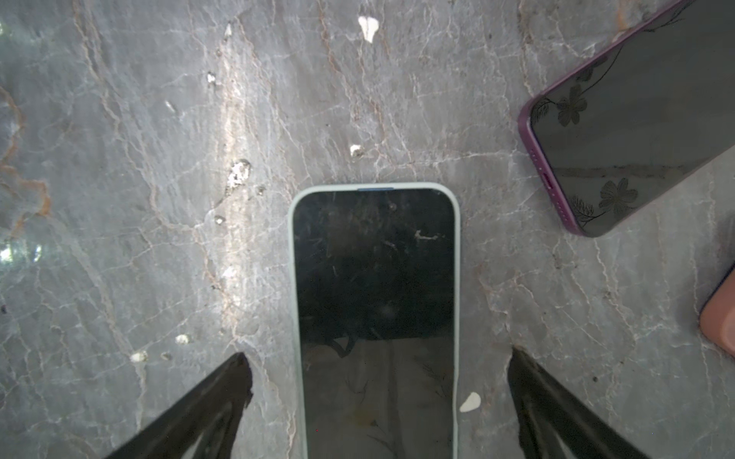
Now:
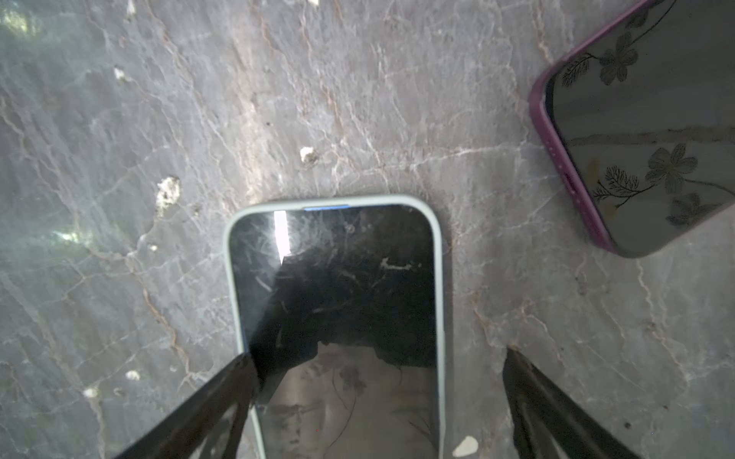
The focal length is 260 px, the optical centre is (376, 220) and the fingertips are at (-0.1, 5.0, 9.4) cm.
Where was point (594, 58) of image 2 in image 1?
[552, 103]
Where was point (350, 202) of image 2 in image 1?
[395, 186]
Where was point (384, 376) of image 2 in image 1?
[411, 333]
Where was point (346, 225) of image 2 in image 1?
[390, 203]
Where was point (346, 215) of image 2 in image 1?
[390, 196]
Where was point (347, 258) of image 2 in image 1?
[389, 230]
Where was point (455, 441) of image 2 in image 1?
[462, 397]
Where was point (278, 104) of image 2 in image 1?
[336, 111]
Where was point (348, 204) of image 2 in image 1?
[393, 187]
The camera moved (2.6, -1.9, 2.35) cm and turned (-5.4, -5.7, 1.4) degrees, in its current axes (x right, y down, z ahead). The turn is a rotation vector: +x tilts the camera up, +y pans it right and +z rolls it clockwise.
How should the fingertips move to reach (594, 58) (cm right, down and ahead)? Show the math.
Same point in image 1: (552, 103)
Lens distortion: small, but non-square pixels can throw off triangulation
Estimated depth ≈ 8.1 cm
Right of the camera ≈ 6.8 cm
Down from the camera ≈ -4.7 cm
From the fingertips = (right, down, depth) - fingertips = (6.8, -4.7, 8.1) - (-0.1, 5.0, 9.4) = (6.9, -9.7, -1.3) cm
Between the fingers? no
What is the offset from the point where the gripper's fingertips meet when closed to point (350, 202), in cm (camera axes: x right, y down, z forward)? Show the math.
Same point in image 1: (395, 186)
Lens distortion: small
With the camera's turn undone = (395, 186) rotated by (5.4, 5.7, -1.4) degrees = (421, 159)
Parallax in x = 421 - 350 = 71 px
Pixels from centre = 421 - 376 = 45 px
Depth = (focal length * move right - pixels from centre * move ahead) / parallax = (260 * 2.6 - 45 * 2.35) / 71 = (676 - 105.75) / 71 = 570.25 / 71 = 8.0 cm
Right of the camera = (x - centre x) * depth / focal length = (350 - 376) * 8.0 / 260 = -0.8 cm
Down from the camera = (y - centre y) * depth / focal length = (202 - 220) * 8.0 / 260 = -0.6 cm
From the fingertips = (right, down, depth) - fingertips = (-0.8, -0.6, 8.0) - (-0.1, 5.0, 9.4) = (-0.7, -5.6, -1.4) cm
Between the fingers? no
